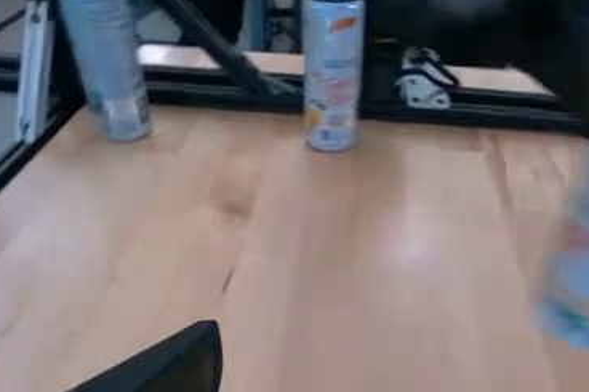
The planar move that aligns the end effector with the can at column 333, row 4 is four centimetres to the left and eleven centimetres up.
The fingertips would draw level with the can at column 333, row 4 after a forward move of forty-three centimetres.
